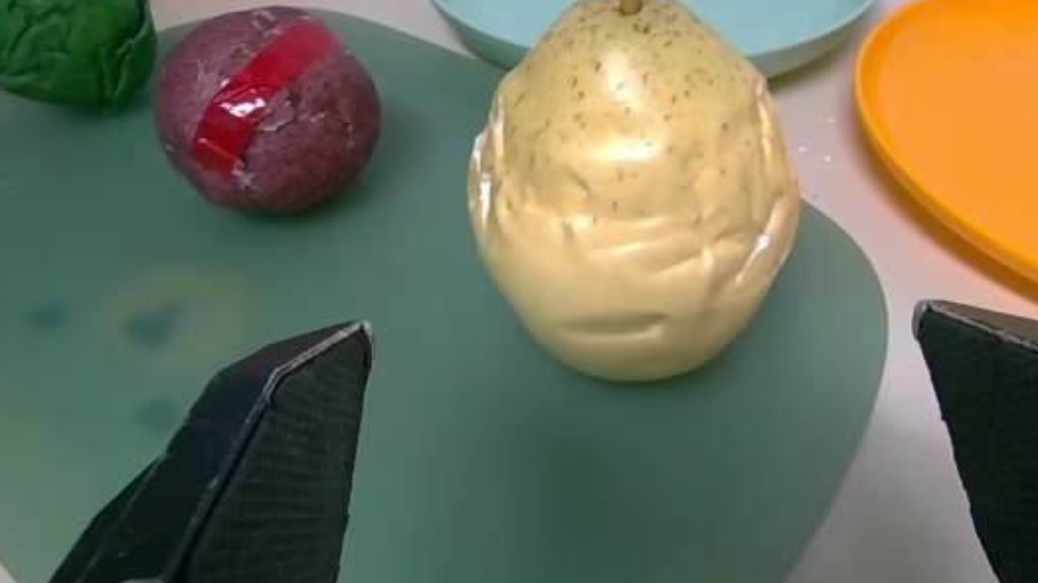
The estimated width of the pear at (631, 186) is 70 mm.
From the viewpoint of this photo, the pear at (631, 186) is 140 mm away.
